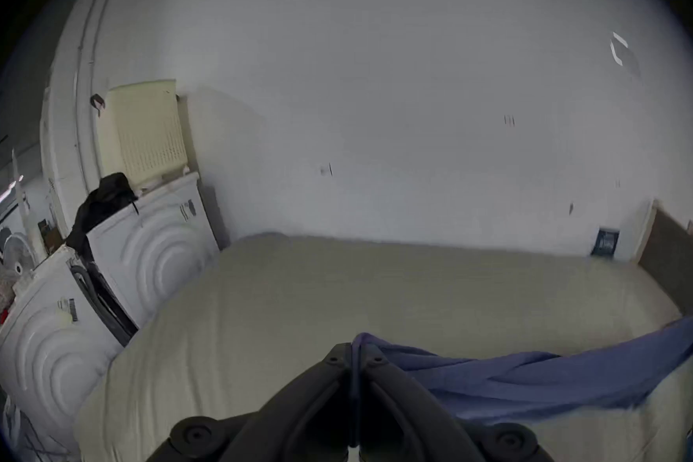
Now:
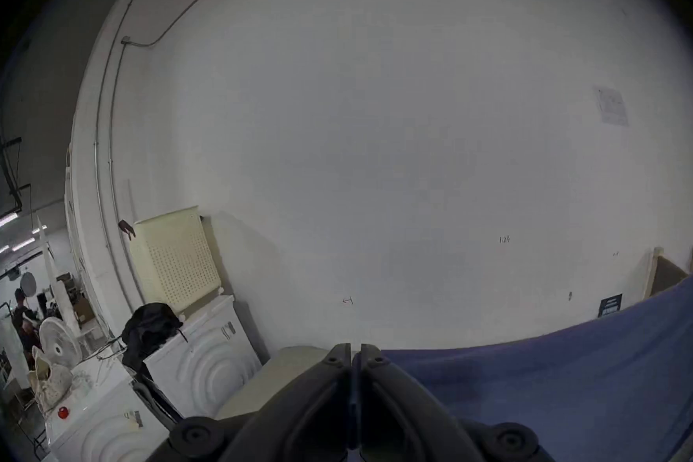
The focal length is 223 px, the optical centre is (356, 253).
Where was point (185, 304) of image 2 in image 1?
[144, 177]
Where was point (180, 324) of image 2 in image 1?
[135, 198]
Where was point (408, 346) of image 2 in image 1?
[391, 232]
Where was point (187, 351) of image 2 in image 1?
[137, 225]
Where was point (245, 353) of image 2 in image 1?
[203, 239]
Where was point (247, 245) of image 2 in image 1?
[221, 115]
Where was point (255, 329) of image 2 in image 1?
[219, 220]
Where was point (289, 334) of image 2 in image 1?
[256, 220]
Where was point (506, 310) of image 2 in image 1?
[505, 203]
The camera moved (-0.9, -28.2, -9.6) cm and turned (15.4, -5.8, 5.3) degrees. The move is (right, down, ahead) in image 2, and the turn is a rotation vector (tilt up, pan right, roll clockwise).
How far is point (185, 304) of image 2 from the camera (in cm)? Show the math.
Same point in image 1: (144, 177)
Lens distortion: too large to triangulate
Depth by eye ≈ 81.3 cm
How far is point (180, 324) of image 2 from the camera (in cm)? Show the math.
Same point in image 1: (135, 198)
Lens distortion: too large to triangulate
Depth by eye ≈ 73.9 cm
